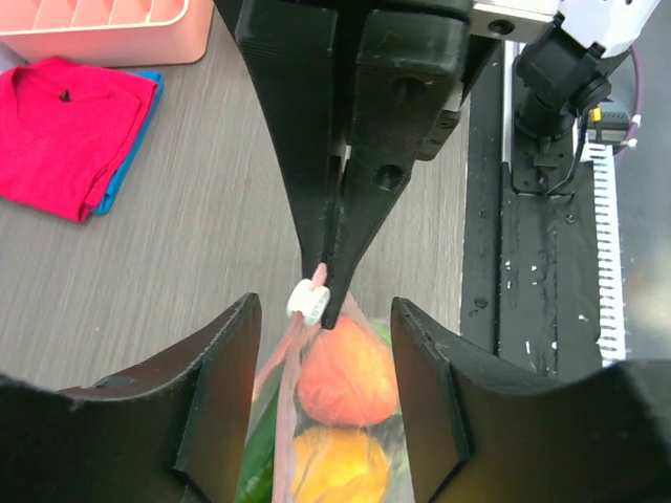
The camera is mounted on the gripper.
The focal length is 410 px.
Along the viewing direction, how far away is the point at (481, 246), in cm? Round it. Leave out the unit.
49
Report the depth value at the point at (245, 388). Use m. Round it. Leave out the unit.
0.12
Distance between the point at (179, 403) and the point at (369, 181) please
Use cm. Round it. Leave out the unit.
8
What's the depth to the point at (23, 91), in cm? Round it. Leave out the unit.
59
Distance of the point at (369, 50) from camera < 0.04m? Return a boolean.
False
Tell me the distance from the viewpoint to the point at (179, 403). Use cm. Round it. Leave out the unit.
6
